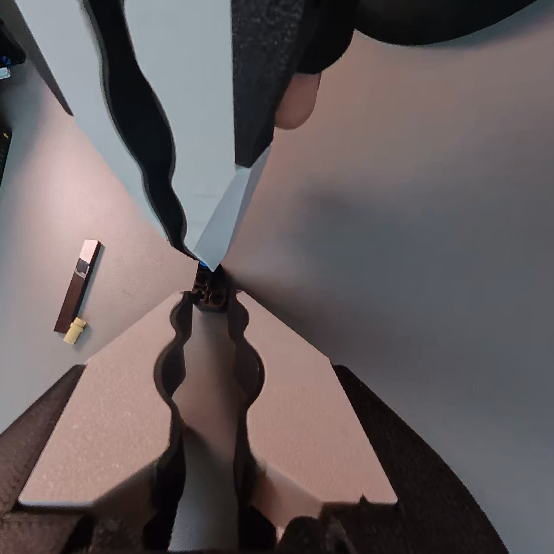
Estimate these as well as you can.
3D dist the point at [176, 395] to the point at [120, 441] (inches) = 3.0
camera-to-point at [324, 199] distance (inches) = 6.7
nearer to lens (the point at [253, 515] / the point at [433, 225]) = point at [253, 515]
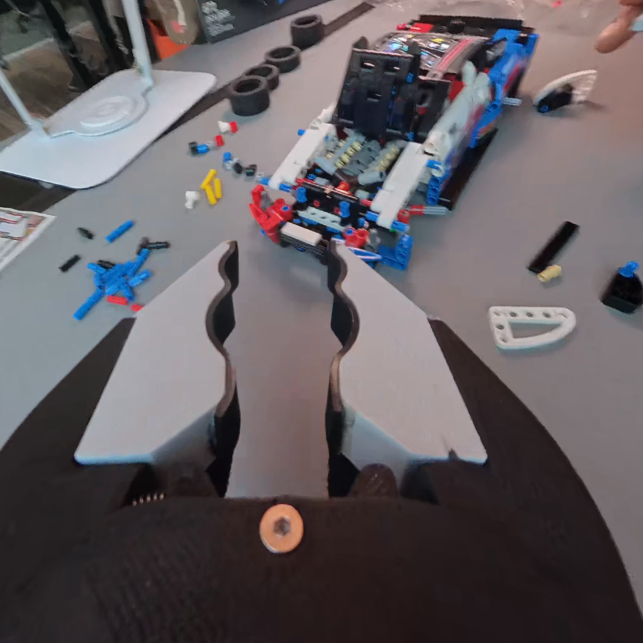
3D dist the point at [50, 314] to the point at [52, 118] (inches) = 11.9
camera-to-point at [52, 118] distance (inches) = 14.6
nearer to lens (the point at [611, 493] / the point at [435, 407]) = point at [435, 407]
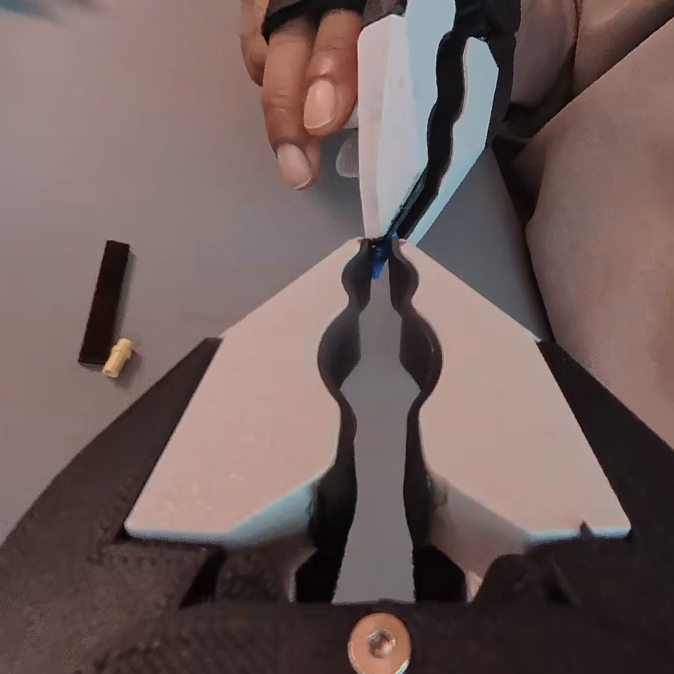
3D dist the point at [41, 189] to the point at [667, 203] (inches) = 10.9
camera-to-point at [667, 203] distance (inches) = 9.5
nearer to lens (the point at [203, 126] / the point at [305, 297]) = point at [305, 297]
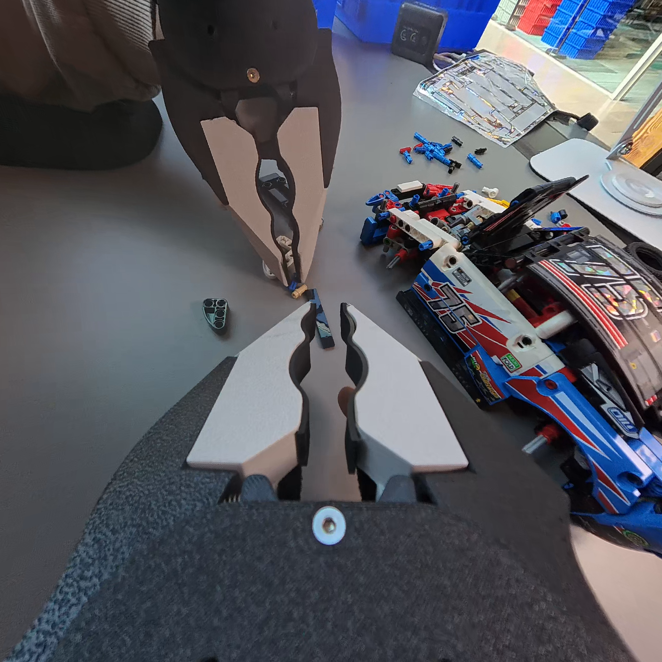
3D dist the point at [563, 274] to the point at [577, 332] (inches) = 1.2
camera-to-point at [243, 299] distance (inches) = 7.7
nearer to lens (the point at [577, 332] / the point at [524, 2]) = point at [577, 332]
